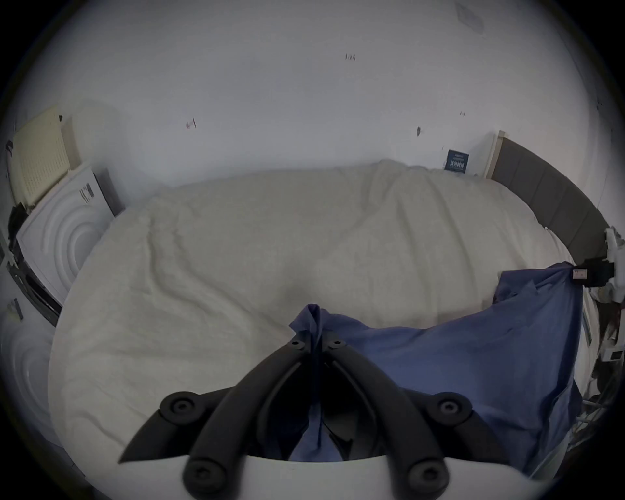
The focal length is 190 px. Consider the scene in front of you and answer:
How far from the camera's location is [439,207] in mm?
459

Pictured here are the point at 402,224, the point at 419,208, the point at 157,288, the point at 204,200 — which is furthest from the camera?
the point at 204,200

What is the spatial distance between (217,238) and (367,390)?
40.7 cm

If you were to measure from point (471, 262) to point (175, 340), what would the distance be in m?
0.579

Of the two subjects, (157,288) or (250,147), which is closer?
(157,288)

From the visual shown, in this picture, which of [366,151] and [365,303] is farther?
[366,151]

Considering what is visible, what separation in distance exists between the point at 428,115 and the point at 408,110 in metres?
0.115

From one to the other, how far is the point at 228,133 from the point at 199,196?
29.2 centimetres

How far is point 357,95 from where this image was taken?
0.543 meters

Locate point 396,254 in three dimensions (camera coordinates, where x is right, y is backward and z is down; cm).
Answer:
(16.0, -33.3, 0.8)

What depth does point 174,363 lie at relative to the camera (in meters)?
0.189

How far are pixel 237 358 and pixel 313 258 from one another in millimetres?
206

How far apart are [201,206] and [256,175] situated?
0.243 metres

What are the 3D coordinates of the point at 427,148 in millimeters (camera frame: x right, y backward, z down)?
(559, -704, -496)

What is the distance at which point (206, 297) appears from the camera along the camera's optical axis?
0.888ft

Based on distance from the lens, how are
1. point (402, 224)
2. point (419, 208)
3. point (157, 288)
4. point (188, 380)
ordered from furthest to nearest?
point (419, 208) > point (402, 224) > point (157, 288) > point (188, 380)

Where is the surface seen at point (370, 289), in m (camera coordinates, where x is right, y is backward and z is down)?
(0.092, -0.283, 0.062)

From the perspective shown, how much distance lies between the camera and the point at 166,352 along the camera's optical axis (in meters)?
0.198

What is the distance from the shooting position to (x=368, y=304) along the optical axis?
26.5 centimetres

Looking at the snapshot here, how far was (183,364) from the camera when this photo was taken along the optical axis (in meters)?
0.190

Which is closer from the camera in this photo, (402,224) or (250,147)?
(402,224)

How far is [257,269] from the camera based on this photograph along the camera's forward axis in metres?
0.315

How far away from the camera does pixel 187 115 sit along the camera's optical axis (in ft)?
1.656
